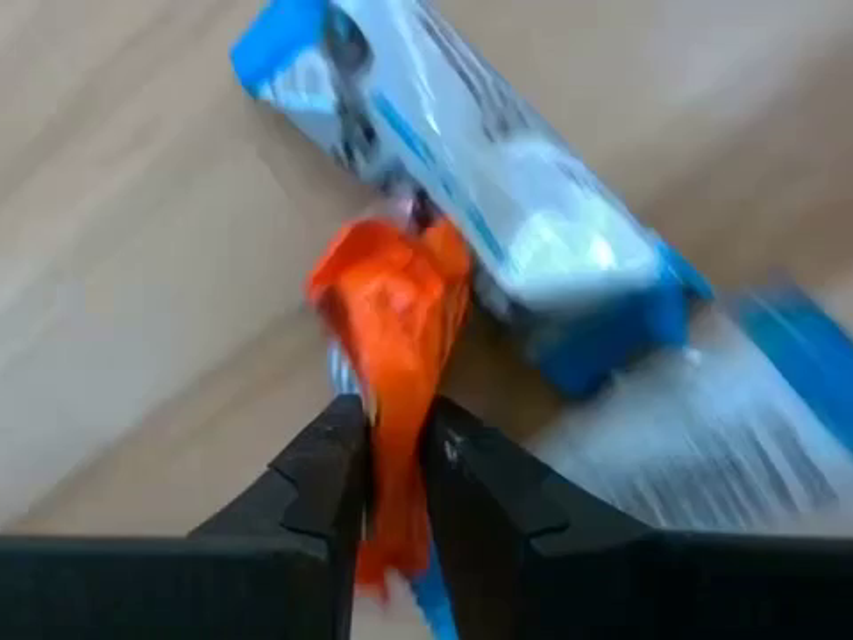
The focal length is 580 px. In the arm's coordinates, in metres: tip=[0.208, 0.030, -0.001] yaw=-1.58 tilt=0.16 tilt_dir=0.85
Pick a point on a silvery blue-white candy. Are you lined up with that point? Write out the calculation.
Silvery blue-white candy: at (484, 178)
Going straight down, the gripper lands at: (398, 425)
Error right in the picture: about 0.014 m
Error up in the picture: about 0.045 m
Picture right, in the arm's axes = (cos(yaw), sin(yaw)) = (cos(-1.58), sin(-1.58)) = (-0.009, -1.000)
Picture up, in the arm's axes = (-sin(yaw), cos(yaw)) = (1.000, -0.009)
Move = error right * picture right + error up * picture up = 0.014 * (-0.009, -1.000) + 0.045 * (1.000, -0.009) = (0.045, -0.014) m
Target = tip + move = (0.208, 0.030) + (0.045, -0.014) = (0.253, 0.016) m
Length of the move = sqrt(0.045^2 + (-0.014)^2) = 0.047 m
Lined up (within 0.02 m)? 0.047 >= 0.02, so no
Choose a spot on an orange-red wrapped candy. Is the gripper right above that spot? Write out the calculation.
Orange-red wrapped candy: at (391, 329)
Going straight down, the gripper lands at: (398, 425)
Error right in the picture: about -0.001 m
Error up in the picture: about 0.021 m
Picture right, in the arm's axes = (cos(yaw), sin(yaw)) = (cos(-1.58), sin(-1.58)) = (-0.009, -1.000)
Picture up, in the arm's axes = (-sin(yaw), cos(yaw)) = (1.000, -0.009)
Move = error right * picture right + error up * picture up = -0.001 * (-0.009, -1.000) + 0.021 * (1.000, -0.009) = (0.021, 0.001) m
Target = tip + move = (0.208, 0.030) + (0.021, 0.001) = (0.229, 0.031) m
Length of the move = sqrt(0.021^2 + 0.001^2) = 0.021 m
Lined up (within 0.02 m)? 0.021 >= 0.02, so no
